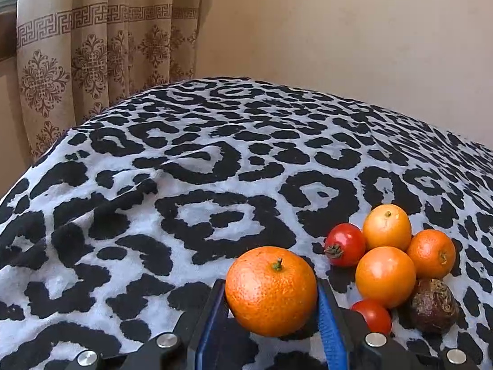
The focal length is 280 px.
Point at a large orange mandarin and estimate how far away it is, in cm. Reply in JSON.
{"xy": [270, 286], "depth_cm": 10.3}
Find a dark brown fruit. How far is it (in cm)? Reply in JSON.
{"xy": [434, 308], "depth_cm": 14.2}
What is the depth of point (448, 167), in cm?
33.7
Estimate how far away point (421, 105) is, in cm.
101.3
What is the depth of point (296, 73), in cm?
104.7
